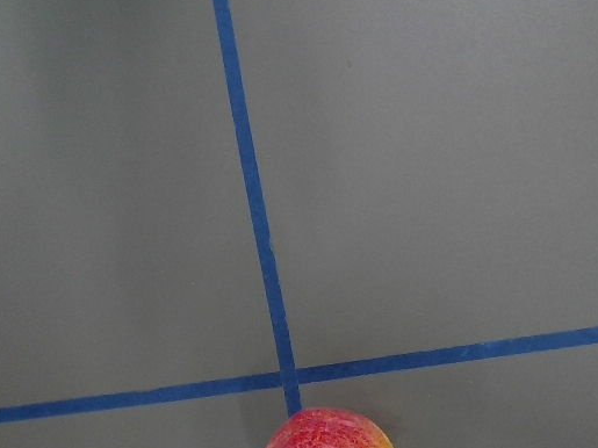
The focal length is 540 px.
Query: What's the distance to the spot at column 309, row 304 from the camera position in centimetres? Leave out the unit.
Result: 34
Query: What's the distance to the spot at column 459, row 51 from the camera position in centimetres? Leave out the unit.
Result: 32
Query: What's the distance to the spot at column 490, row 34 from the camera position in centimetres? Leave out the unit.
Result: 32
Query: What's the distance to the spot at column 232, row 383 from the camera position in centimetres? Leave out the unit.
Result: 34
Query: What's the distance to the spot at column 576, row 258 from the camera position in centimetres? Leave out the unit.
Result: 31
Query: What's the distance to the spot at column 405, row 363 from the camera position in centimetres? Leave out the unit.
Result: 33
